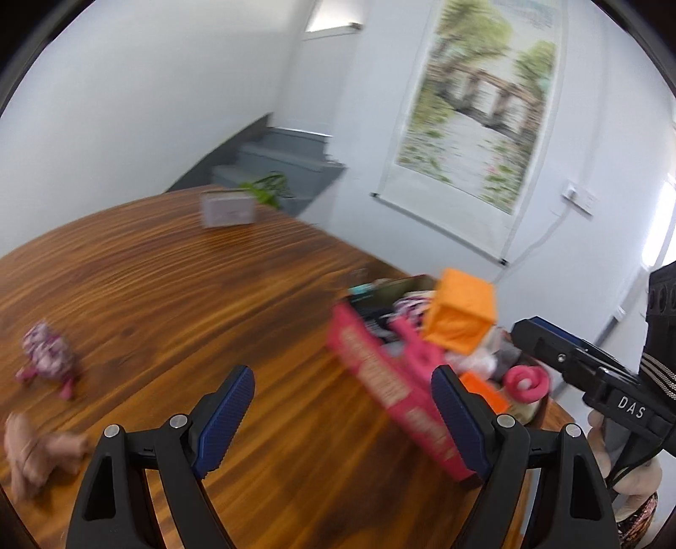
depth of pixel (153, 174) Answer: approximately 130.2 centimeters
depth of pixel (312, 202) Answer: approximately 145.4 centimeters
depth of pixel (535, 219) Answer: approximately 89.1 centimeters
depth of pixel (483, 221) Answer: approximately 106.1 centimeters
